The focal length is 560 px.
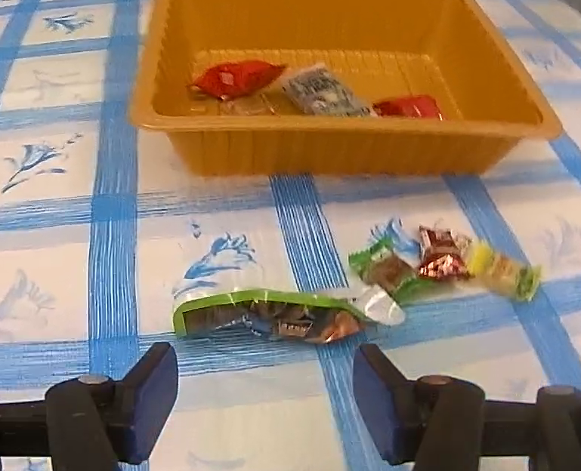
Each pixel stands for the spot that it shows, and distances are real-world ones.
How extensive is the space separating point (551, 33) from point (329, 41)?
0.963 ft

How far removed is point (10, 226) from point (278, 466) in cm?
21.7

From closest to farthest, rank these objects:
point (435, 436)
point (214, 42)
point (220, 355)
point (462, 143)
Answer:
1. point (435, 436)
2. point (220, 355)
3. point (462, 143)
4. point (214, 42)

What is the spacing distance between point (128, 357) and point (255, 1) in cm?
31.5

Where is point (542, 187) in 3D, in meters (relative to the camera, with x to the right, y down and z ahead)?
(0.185, -0.034, 0.385)

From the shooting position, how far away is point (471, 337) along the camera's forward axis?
292 millimetres

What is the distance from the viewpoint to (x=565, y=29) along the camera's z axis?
0.586 metres

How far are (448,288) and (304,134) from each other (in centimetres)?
12.2

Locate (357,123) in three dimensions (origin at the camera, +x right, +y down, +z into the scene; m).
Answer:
(0.038, -0.064, 0.315)

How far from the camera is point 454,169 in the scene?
1.236 ft

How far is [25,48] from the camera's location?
1.534ft

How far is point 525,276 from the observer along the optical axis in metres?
0.314

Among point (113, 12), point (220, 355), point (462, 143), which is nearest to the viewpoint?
point (220, 355)

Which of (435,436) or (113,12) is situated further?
(113,12)

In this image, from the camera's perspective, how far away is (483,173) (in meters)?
0.388

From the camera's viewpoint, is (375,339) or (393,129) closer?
(375,339)

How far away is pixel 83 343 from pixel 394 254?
0.174 meters

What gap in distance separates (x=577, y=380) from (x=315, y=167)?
8.21 inches

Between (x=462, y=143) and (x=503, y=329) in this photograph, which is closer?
(x=503, y=329)

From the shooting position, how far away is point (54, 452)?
73 mm

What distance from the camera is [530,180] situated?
39.1 cm

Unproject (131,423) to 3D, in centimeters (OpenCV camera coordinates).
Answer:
(-2.7, 3.3, 9.1)

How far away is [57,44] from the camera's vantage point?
473mm
